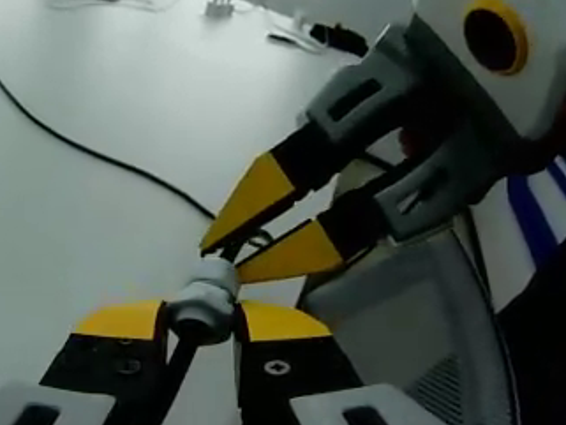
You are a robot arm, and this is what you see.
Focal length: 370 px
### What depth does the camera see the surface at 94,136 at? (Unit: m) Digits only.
0.453

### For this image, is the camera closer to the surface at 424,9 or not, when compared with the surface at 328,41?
Yes.

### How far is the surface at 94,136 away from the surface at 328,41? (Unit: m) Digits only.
1.338

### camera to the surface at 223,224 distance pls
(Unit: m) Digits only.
0.155

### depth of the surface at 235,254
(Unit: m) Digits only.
0.161

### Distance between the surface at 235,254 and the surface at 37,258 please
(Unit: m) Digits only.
0.238

